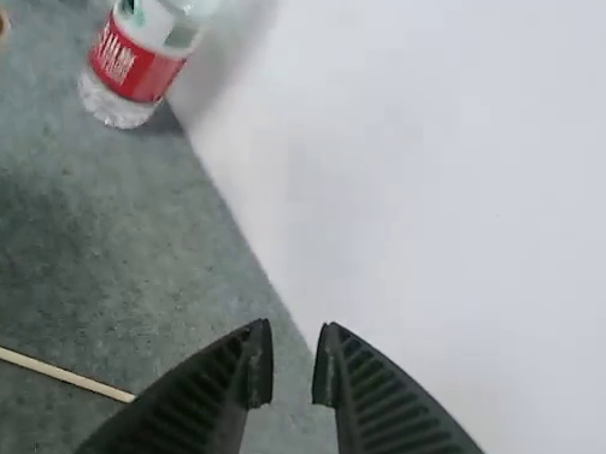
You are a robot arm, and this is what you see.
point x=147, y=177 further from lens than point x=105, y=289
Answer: Yes.
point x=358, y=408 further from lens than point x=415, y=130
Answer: No.
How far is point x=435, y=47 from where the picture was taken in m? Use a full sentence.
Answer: In this image, the depth of point x=435, y=47 is roughly 0.353 m.
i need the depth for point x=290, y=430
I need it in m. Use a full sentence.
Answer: The distance from the camera to point x=290, y=430 is 0.403 m.
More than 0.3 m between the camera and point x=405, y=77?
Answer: Yes.
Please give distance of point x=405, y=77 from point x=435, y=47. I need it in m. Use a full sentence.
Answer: The Euclidean distance from point x=405, y=77 to point x=435, y=47 measures 0.027 m.
